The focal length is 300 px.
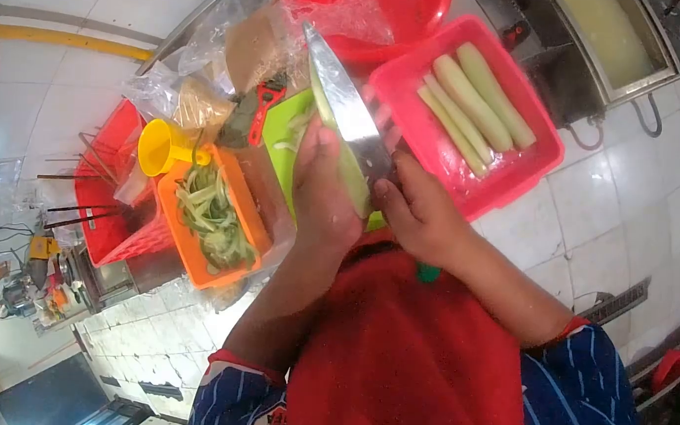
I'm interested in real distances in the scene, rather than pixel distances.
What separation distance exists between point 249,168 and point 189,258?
0.920ft

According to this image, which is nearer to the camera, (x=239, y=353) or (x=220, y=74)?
(x=239, y=353)

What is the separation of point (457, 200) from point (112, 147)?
1.158 m

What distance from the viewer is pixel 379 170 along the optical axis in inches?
11.34

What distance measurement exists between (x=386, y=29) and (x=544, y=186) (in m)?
1.106

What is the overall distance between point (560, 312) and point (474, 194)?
278mm

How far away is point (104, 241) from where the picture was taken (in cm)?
99.9

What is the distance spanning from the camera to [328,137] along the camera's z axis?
0.268m

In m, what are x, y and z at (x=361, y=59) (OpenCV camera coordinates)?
(0.045, -0.309, 0.559)

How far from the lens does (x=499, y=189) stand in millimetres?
479

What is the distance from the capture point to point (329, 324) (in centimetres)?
30.7

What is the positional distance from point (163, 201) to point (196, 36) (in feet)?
1.356

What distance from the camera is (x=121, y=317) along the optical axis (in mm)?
2742

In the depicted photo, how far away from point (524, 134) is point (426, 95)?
0.197 meters

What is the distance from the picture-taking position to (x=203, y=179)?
619mm

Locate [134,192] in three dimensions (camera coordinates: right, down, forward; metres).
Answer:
(-0.710, -0.073, 0.877)

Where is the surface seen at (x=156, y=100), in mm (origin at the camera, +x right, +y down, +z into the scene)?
(-419, -260, 568)

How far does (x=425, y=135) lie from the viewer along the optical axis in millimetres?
538

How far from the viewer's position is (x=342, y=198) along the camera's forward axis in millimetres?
284
